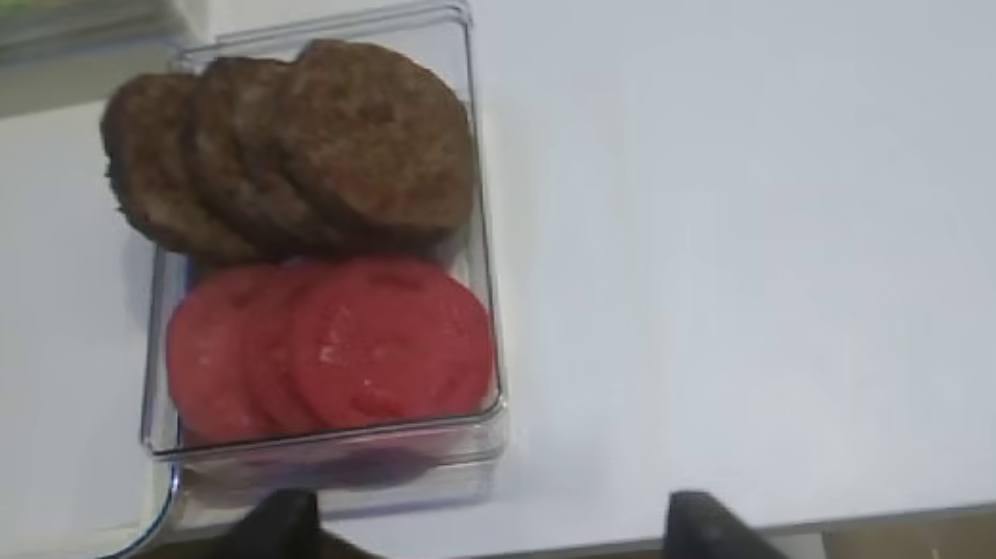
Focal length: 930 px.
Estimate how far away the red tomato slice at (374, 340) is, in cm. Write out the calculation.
Real size ≈ 8.0 cm
Edge pixels: (291, 351), (490, 326)
Apparent size = √((490 - 291)² + (351 - 326)²) = 201 px
Depth = focal length · real size / apparent size = 930 · 8.0 / 201 = 37.0 cm
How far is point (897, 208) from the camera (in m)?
0.378
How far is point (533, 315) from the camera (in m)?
0.383
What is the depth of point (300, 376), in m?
0.339
